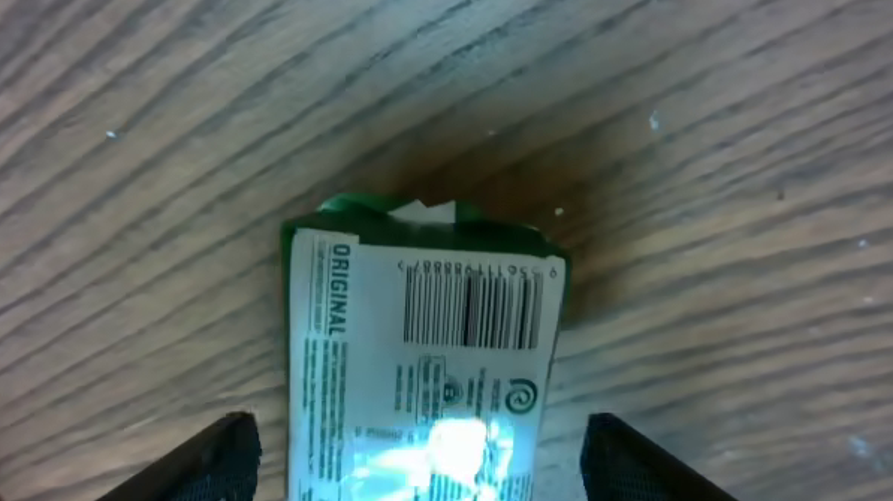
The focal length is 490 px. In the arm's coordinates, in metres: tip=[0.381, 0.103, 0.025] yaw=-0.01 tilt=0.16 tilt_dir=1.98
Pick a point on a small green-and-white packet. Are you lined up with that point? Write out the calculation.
Small green-and-white packet: at (418, 376)
Spot straight below the gripper: (412, 440)
Offset right in the picture ~ 0.002 m
Offset up in the picture ~ 0.016 m
Picture right, in the arm's axes = (cos(yaw), sin(yaw)) = (cos(-0.01), sin(-0.01)) = (1.000, -0.010)
Picture up, in the arm's axes = (-sin(yaw), cos(yaw)) = (0.010, 1.000)
Move = offset right * picture right + offset up * picture up = 0.002 * (1.000, -0.010) + 0.016 * (0.010, 1.000) = (0.002, 0.016) m
New position = tip + move = (0.381, 0.103) + (0.002, 0.016) = (0.383, 0.119) m
Distance to move = sqrt(0.002**2 + 0.016**2) = 0.016 m
Lined up (within 0.02 m)? 0.016 < 0.02, so yes
